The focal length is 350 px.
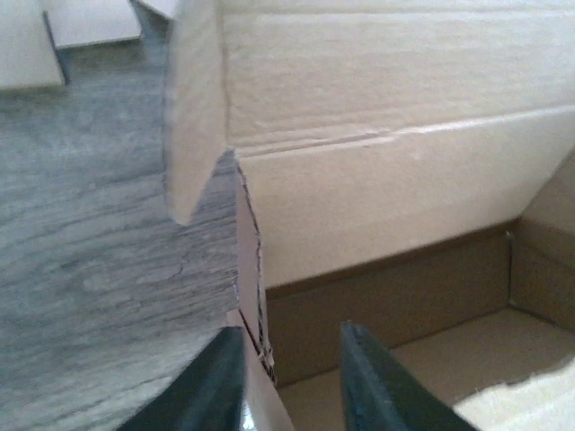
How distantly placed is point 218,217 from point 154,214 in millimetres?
34

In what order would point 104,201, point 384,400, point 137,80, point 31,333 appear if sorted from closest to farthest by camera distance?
point 384,400 < point 31,333 < point 104,201 < point 137,80

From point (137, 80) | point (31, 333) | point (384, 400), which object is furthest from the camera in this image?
point (137, 80)

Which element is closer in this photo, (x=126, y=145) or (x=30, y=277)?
(x=30, y=277)

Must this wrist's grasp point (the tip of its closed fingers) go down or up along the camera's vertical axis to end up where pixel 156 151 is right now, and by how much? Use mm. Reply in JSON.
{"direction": "up", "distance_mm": 73}

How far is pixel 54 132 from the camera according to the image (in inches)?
7.34

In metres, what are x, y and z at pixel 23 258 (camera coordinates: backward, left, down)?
(-0.168, 0.129, 0.019)

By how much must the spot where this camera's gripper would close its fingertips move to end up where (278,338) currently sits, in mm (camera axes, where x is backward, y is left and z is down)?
(-92, 7, 29)

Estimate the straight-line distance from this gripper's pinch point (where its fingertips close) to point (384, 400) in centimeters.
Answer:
3.8

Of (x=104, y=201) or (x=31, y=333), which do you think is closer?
(x=31, y=333)

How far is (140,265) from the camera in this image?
0.591ft

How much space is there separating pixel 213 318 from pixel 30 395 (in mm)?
85

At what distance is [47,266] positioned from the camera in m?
0.17

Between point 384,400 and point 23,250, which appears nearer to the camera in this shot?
point 384,400

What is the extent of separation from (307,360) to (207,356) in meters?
0.12

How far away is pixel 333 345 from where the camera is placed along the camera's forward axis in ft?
0.62

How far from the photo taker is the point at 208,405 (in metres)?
0.07

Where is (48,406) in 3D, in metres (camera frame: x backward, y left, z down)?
(-0.156, 0.109, 0.084)

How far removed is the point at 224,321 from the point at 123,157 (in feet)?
0.34

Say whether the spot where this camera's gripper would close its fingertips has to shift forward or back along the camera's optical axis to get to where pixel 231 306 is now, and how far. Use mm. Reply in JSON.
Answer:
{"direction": "forward", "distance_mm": 90}

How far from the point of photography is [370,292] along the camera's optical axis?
19.8cm

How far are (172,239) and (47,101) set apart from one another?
0.10m

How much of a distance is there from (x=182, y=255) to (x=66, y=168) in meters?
0.08

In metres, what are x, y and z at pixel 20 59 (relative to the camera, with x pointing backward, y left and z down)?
(-0.172, 0.134, -0.078)

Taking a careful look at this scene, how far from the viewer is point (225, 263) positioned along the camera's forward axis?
0.19 m

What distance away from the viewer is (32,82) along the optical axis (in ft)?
0.58

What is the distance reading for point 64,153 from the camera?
0.607ft
